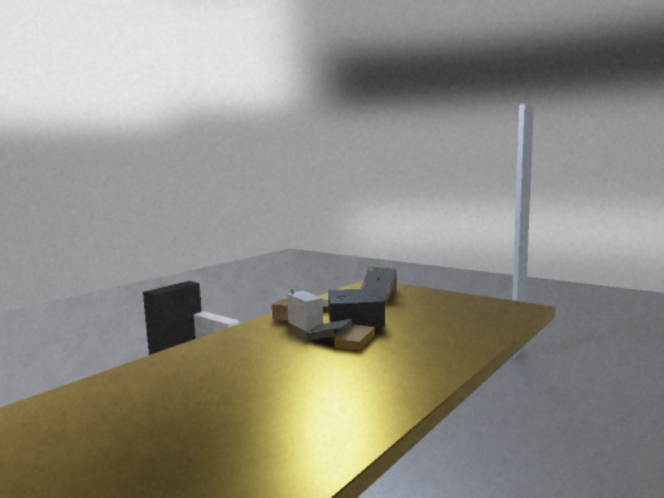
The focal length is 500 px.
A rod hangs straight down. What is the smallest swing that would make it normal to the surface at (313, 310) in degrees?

90

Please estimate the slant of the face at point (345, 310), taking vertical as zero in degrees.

1

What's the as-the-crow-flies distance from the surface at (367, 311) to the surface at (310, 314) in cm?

12.6

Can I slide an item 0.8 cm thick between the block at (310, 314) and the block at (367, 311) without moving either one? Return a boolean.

true

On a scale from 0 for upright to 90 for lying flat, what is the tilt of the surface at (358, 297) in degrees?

88

